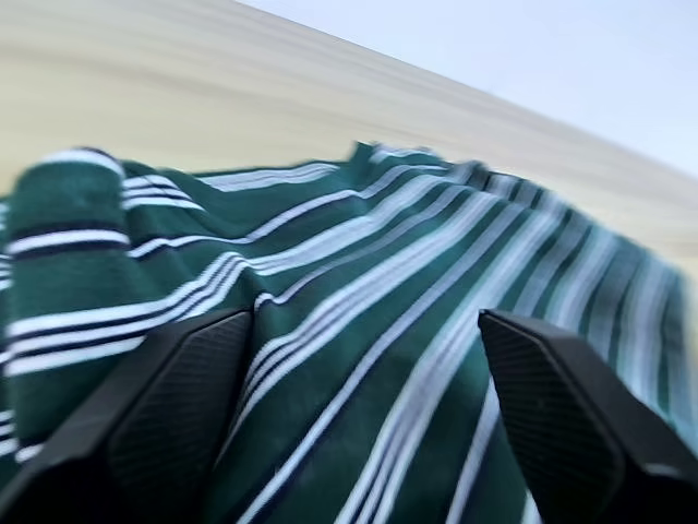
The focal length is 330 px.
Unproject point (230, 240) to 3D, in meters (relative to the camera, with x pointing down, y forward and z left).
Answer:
(-0.016, 0.122, 0.047)

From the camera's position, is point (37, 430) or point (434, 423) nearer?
point (37, 430)

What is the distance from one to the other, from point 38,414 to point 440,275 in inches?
5.53

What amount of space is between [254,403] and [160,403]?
1.22 inches

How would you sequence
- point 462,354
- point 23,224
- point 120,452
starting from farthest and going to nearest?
point 462,354
point 23,224
point 120,452

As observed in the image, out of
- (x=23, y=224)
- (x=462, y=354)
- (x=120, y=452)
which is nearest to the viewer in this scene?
(x=120, y=452)

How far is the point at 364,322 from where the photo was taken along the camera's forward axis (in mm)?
115

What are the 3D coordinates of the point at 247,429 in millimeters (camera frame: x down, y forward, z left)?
(37, 85, 28)

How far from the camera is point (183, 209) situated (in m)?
0.12

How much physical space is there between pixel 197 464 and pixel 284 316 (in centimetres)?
4.4

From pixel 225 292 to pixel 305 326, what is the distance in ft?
0.09

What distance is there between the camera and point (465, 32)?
1.726 feet

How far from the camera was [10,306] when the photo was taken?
0.248 feet

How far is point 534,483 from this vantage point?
0.226 feet

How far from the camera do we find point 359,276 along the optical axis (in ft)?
0.44

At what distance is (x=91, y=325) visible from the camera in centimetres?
8.1

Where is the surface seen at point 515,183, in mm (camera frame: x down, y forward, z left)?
(-76, 252, -121)

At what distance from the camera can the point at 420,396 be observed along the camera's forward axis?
0.327ft

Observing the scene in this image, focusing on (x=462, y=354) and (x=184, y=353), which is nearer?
(x=184, y=353)

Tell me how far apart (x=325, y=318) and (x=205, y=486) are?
0.05 m

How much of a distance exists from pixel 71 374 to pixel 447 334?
4.37 inches

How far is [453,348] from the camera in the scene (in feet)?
0.39

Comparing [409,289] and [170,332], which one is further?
[409,289]
